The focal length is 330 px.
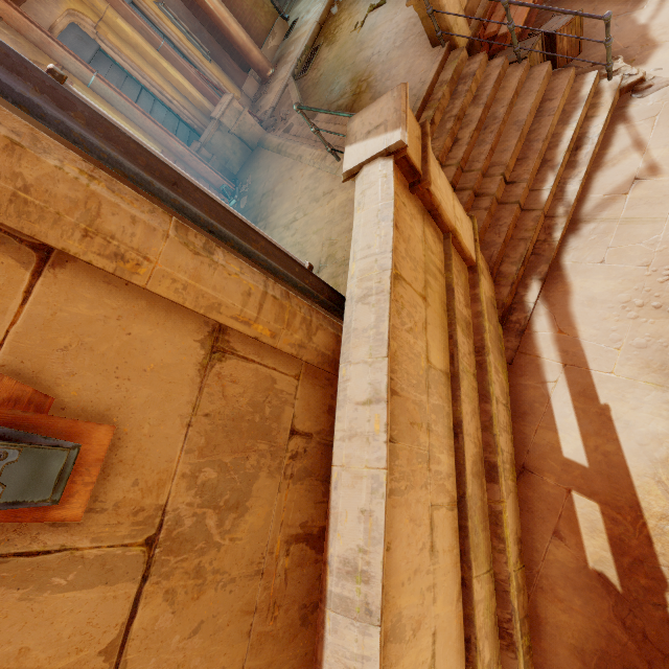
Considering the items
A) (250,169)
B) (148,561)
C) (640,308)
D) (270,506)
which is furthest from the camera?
(250,169)

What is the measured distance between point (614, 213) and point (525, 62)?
2961 millimetres

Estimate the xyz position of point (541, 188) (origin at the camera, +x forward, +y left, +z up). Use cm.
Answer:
(499, -309, 217)

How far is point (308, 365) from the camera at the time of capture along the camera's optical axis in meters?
2.12

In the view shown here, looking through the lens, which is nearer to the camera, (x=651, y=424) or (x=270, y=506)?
(x=270, y=506)

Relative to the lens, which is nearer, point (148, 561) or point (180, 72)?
point (148, 561)

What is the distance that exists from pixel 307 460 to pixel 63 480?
1229mm

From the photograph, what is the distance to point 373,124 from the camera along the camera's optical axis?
9.03ft

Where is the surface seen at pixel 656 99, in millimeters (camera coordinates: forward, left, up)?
(4844, -4670, 3398)

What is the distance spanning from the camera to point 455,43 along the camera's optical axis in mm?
5691

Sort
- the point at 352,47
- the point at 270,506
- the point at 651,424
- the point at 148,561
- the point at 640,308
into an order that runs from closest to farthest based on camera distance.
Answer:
1. the point at 148,561
2. the point at 270,506
3. the point at 651,424
4. the point at 640,308
5. the point at 352,47

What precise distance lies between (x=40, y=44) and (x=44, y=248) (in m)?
6.49

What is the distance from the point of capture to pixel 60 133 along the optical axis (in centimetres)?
128

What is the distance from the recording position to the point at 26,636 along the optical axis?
1.03m

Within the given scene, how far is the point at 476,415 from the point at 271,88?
1115 cm

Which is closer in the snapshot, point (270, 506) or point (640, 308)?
point (270, 506)

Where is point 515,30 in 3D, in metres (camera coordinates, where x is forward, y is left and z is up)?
(5.59, -3.03, 5.07)

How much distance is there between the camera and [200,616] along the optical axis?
1.44 meters

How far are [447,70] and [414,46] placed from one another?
4.13 ft

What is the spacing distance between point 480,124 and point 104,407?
21.0ft

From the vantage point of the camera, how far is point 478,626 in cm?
225

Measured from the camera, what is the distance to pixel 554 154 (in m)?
5.07

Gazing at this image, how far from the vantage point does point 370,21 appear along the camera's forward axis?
7.89 m
